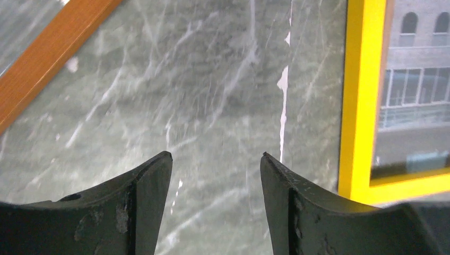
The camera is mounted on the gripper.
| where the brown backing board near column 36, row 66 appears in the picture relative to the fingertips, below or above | above |
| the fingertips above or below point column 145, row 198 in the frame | above |
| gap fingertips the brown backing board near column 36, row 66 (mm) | 138 |
